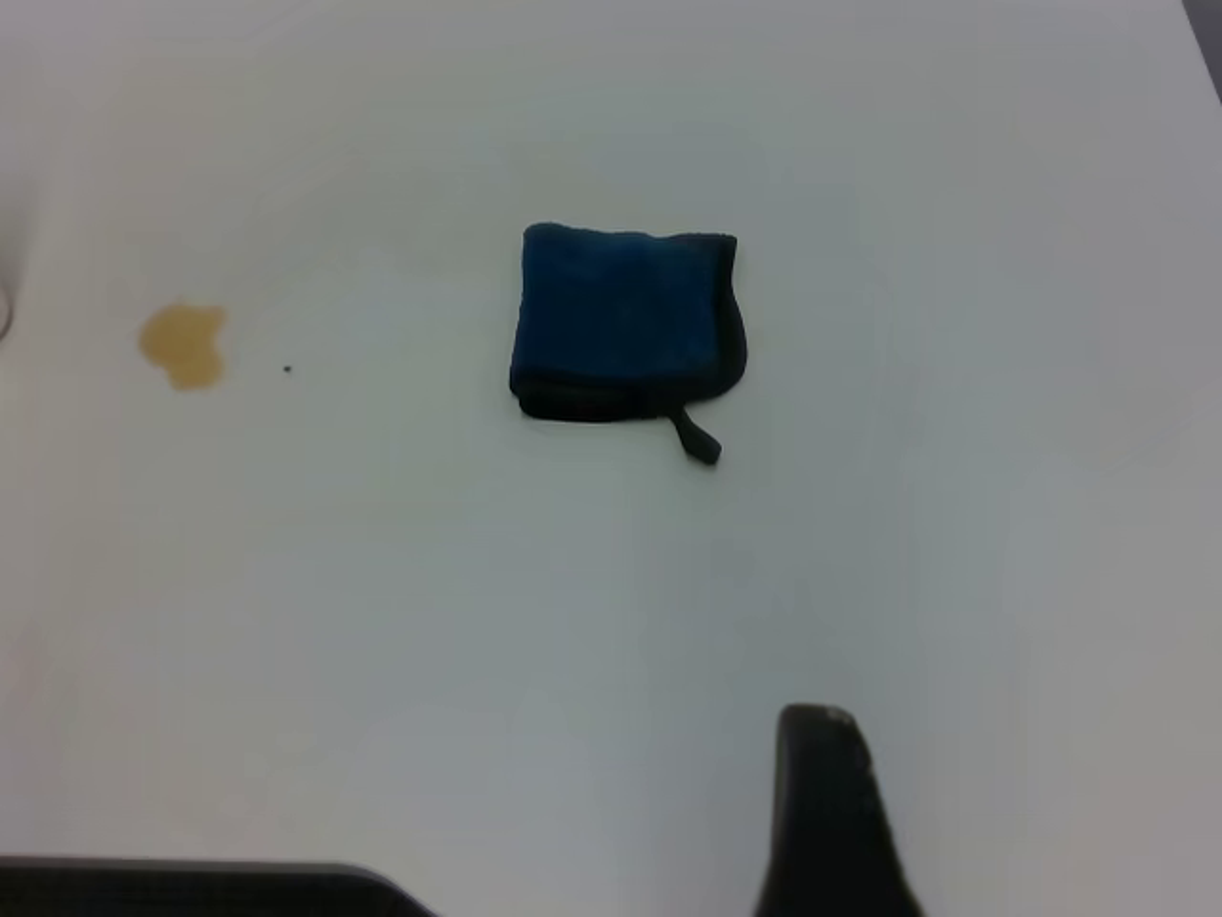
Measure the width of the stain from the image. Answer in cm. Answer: About 4.1 cm.
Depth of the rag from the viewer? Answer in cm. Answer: About 58.6 cm.
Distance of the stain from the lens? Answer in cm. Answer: About 59.8 cm.
